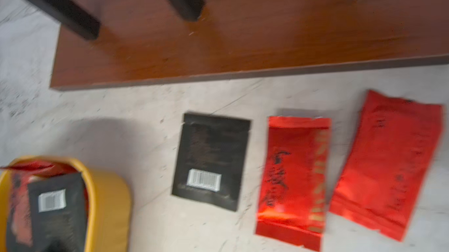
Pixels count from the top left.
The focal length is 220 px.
(1) If the image were flipped vertically, which would be further left, the barcode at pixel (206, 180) or the red sachet at pixel (399, 132)?
Solution: The barcode.
(2) If the red sachet at pixel (399, 132) and the barcoded black sachet at pixel (212, 146) swapped places, which way would the barcoded black sachet at pixel (212, 146) have to move across the image, right or left?
Solution: Right.
(3) Discarding the one that sits higher in the picture, which of the barcode or the red sachet at pixel (399, 132) is kept?
Solution: The barcode.
(4) With image rows numbered from the top starting at zero, is the row number of the red sachet at pixel (399, 132) larger than that of the barcode?
Solution: No.
